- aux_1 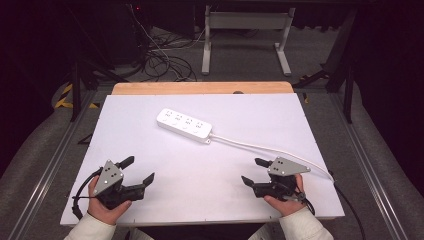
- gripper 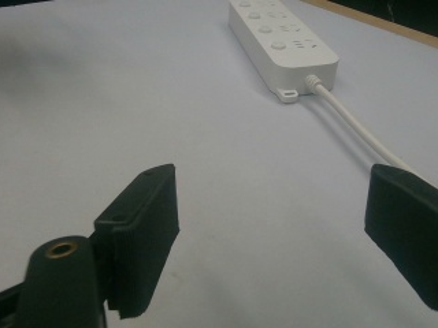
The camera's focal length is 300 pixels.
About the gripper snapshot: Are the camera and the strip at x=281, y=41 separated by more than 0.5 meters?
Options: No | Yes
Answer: No
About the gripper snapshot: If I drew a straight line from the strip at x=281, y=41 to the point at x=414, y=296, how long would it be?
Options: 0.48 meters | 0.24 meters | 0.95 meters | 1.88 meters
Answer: 0.24 meters
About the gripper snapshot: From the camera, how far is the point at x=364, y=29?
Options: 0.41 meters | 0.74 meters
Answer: 0.41 meters
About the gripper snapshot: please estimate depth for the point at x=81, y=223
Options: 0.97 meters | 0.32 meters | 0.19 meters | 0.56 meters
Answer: 0.19 meters
